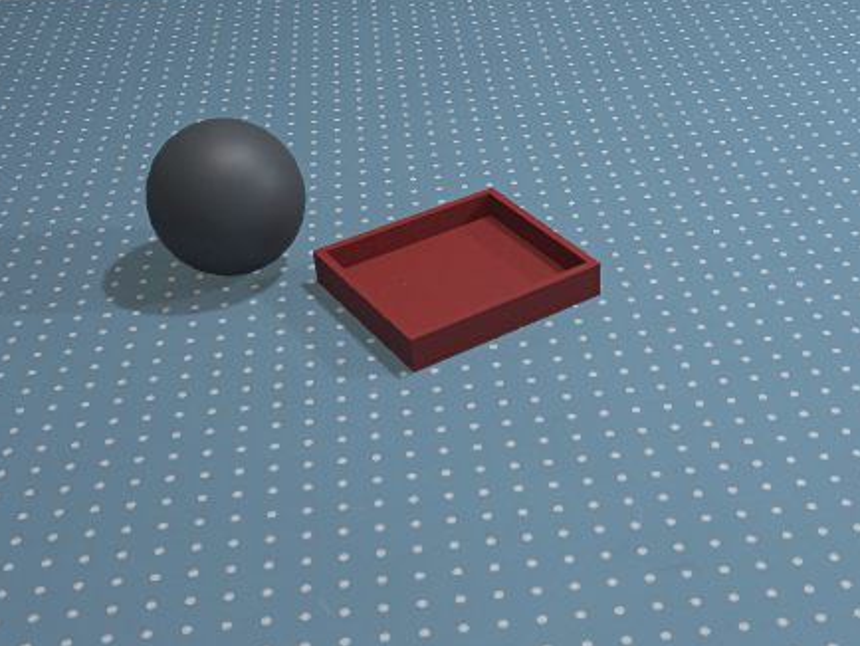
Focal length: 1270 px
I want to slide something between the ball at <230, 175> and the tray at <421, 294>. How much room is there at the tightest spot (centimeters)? ~1.0 centimetres
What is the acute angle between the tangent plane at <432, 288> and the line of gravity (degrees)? ~90 deg
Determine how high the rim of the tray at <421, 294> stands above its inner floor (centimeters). ~1.2 centimetres
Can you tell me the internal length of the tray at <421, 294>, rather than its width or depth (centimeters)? ~8.4 centimetres
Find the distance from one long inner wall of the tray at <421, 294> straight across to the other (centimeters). ~7.4 centimetres
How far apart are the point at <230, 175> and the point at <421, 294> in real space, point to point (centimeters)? ~9.1 centimetres
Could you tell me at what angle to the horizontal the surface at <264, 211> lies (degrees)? ~78 deg
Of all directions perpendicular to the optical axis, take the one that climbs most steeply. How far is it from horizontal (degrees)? ~56 deg
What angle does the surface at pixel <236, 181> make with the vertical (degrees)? ~38 deg
